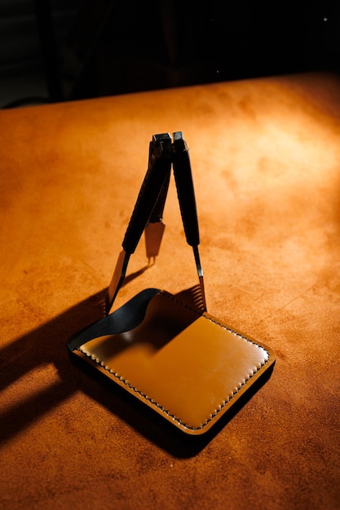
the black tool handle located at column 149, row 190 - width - 11mm
